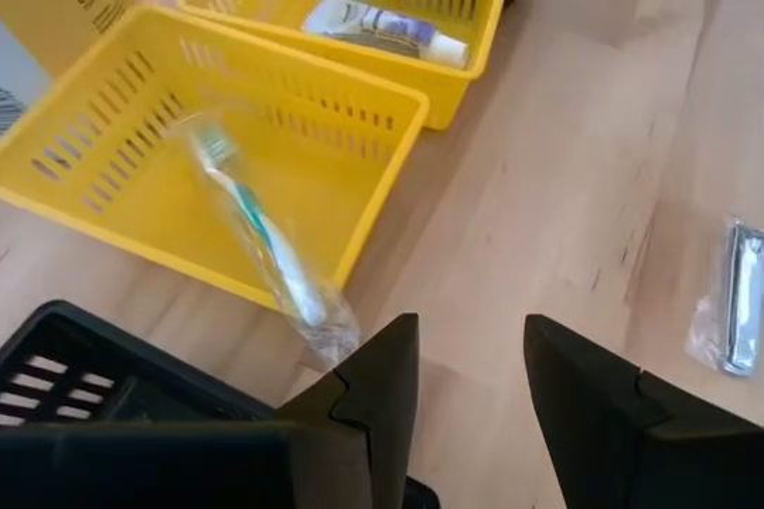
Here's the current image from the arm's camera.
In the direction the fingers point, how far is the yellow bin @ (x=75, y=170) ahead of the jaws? ~4.4 inches.
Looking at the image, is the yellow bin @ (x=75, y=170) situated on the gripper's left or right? Left.
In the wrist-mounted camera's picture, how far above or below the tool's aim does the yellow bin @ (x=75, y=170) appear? Up by 0.9 inches.
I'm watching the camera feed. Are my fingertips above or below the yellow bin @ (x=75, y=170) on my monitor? Below.
